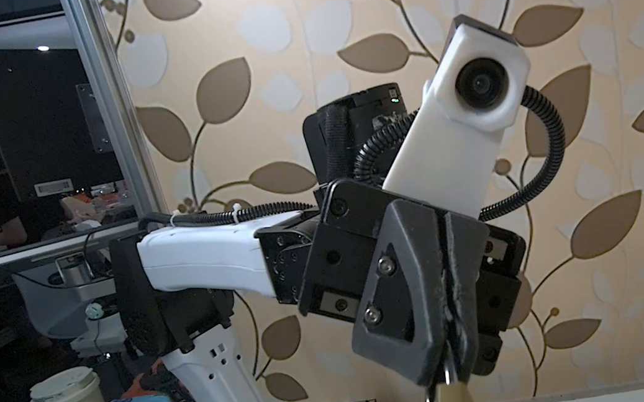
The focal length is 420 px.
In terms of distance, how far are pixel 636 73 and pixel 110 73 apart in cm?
83.7

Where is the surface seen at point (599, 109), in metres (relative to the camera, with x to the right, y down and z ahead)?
(0.453, -0.146, 0.604)

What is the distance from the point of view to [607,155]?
0.61m

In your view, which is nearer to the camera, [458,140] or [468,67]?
[468,67]

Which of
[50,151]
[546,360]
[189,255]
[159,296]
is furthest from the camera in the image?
[50,151]

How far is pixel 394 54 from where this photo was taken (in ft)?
2.22

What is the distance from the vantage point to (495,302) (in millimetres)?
194

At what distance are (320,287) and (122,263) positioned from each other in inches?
12.51

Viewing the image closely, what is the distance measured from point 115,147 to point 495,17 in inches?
25.31

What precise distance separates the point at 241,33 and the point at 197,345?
0.46 meters

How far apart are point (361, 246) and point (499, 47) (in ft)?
0.32

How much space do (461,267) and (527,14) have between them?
2.016 ft

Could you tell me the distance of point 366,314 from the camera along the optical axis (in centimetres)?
17.7

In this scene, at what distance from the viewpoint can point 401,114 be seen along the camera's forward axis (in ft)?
0.88

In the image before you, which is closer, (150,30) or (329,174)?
(329,174)

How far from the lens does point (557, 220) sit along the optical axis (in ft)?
2.16

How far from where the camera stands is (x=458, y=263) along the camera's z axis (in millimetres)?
147

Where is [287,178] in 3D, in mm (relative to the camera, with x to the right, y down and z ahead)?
(-47, -34, 768)

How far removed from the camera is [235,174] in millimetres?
790

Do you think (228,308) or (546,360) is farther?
(546,360)

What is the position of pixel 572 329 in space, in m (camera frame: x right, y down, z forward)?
(0.473, 0.229, 0.689)

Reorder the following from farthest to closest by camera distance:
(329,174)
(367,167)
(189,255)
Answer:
1. (189,255)
2. (329,174)
3. (367,167)

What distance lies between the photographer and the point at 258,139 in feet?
2.51
